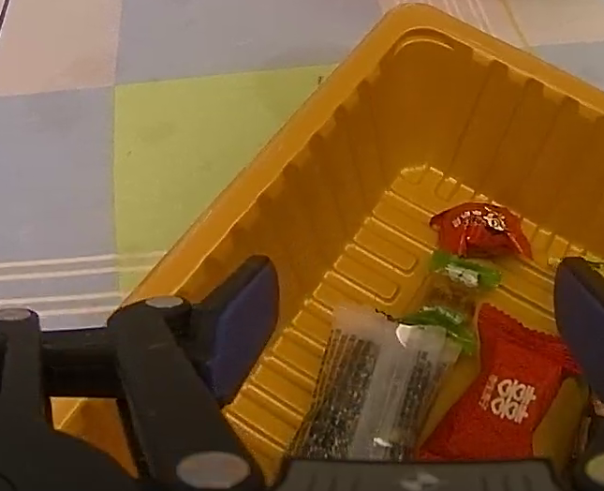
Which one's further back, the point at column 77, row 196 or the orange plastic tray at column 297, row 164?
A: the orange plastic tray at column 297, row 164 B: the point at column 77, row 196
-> B
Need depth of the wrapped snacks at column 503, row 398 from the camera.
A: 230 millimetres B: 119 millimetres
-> A
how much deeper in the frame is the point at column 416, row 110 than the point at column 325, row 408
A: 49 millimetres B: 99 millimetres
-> A
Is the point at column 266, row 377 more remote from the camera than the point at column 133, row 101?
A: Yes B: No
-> B
